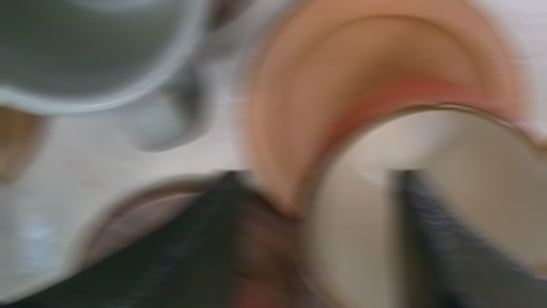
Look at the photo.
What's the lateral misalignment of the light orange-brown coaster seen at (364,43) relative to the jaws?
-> right: 1.1 cm
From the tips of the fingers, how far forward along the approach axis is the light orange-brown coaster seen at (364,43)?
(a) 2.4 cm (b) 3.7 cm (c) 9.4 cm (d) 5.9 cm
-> d
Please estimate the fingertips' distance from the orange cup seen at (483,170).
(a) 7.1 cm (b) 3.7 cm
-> a
